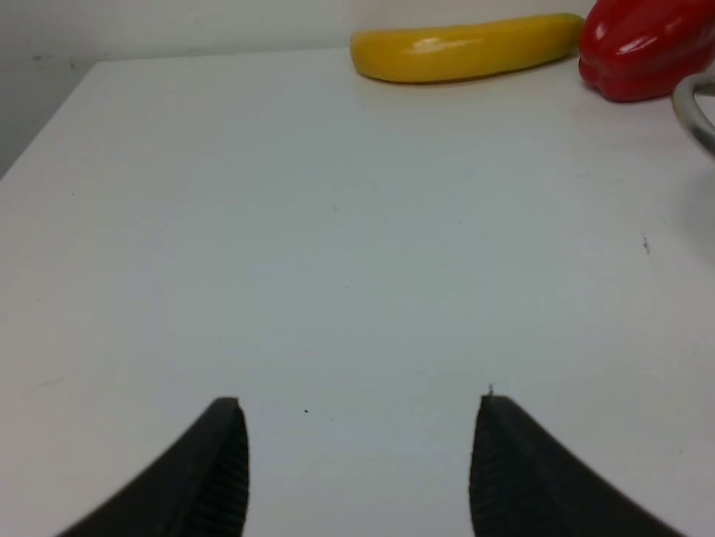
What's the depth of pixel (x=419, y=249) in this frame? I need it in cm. about 35.5 centimeters
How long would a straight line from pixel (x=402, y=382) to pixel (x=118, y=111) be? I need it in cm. about 33.5 centimeters
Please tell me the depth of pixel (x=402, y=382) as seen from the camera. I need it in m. about 0.290 meters
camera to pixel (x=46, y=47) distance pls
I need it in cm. about 58.0 centimeters
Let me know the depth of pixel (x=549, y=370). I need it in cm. about 28.9 centimeters
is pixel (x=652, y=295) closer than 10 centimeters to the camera no
